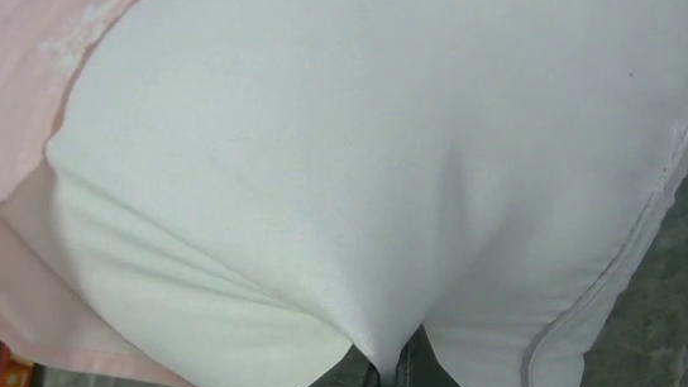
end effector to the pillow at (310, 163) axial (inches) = 1.4
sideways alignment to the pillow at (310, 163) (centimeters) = left by 2.6
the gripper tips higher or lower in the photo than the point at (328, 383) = higher
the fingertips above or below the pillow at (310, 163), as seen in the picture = below
